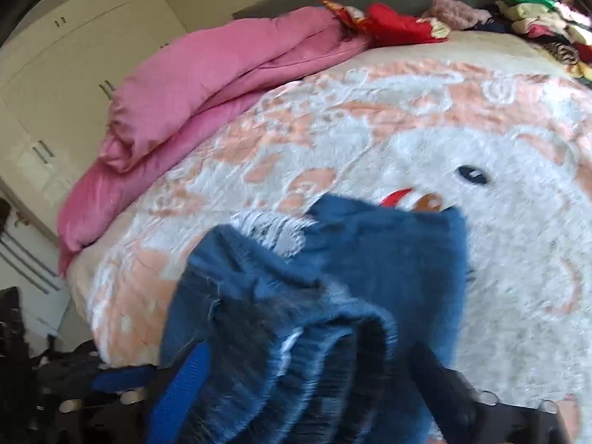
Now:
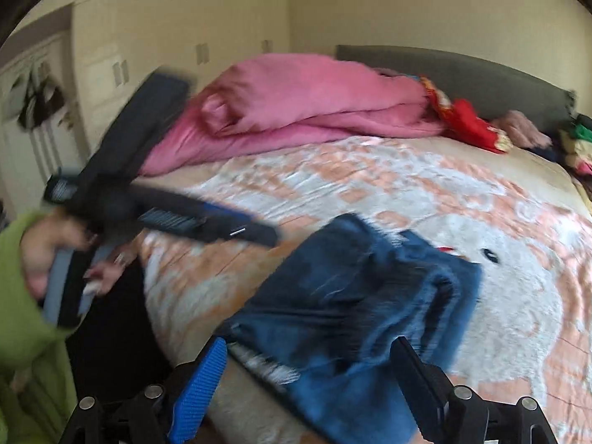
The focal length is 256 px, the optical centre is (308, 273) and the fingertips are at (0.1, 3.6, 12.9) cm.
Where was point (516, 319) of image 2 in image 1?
[544, 289]
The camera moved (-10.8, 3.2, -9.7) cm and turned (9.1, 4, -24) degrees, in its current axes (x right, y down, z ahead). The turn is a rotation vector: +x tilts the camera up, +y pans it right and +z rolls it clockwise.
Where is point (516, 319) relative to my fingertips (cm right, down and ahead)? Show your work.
Match in image 1: (544, 289)
Lens distortion: too large to triangulate
Estimated depth ≈ 20.7 cm
Right of the camera ≈ 22.6 cm
Down from the camera ≈ 5.1 cm
Offset = (right, down, depth) - fingertips = (22.6, 5.1, 20.7) - (0.1, 3.6, 12.9) = (22.5, 1.5, 7.8) cm
Would closing now pinch that exact spot? no
